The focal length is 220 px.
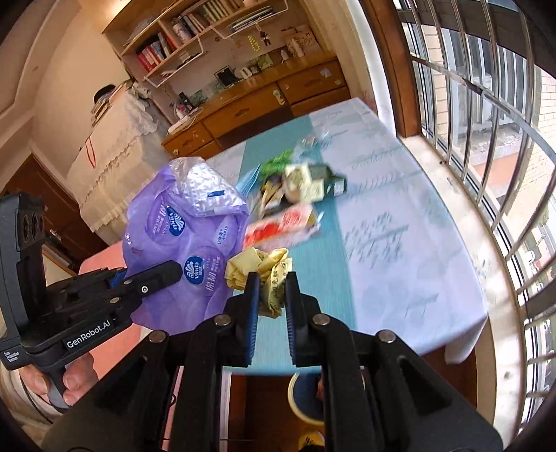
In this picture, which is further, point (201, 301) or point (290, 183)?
point (290, 183)

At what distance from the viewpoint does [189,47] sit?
3.167ft

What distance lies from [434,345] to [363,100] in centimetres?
91.1

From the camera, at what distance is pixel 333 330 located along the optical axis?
2.85 inches

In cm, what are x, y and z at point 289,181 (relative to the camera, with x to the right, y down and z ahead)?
(2.0, -7.5, 35.9)

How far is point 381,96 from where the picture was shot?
0.66 metres

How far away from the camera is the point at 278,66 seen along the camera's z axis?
1.13m

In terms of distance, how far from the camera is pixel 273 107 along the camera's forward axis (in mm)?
1050

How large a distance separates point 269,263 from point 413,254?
231mm

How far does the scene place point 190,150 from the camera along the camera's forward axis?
1.26 m

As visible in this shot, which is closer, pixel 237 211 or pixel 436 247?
pixel 237 211

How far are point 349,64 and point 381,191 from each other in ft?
2.37

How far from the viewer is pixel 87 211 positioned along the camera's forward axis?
5.322ft

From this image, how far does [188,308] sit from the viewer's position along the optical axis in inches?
5.63

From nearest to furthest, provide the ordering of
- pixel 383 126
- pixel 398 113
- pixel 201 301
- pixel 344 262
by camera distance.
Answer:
pixel 201 301, pixel 344 262, pixel 383 126, pixel 398 113

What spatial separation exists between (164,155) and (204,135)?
394mm

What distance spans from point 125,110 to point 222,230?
1.58 m

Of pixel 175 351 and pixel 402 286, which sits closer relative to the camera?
pixel 175 351

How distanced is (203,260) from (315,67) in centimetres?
110.2

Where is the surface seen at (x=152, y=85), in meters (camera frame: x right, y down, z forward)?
(-0.871, -0.974, 1.076)

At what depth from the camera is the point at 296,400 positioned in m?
0.54

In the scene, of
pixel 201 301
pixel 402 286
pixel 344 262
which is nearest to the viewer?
pixel 201 301

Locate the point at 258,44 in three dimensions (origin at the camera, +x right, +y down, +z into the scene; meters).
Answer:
(-0.108, -1.042, 0.910)
